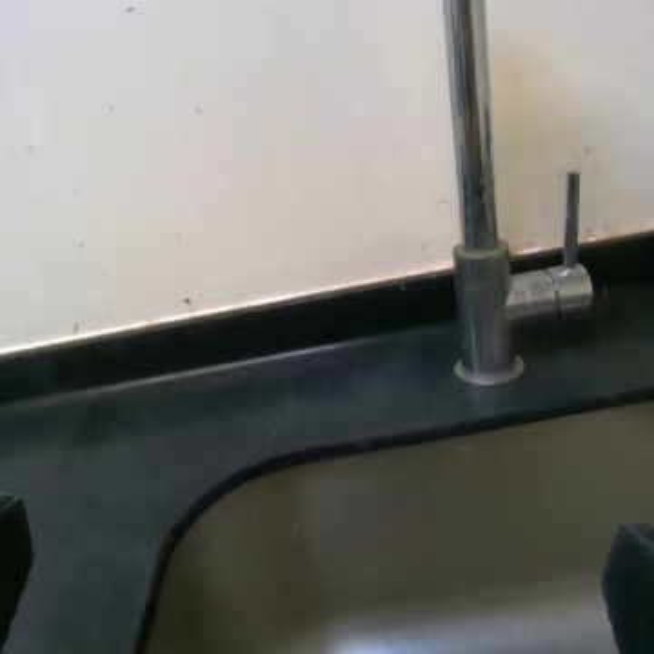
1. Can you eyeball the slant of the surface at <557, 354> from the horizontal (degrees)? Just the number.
0
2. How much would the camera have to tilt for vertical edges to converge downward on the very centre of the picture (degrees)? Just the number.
63
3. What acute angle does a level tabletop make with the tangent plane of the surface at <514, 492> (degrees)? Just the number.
81
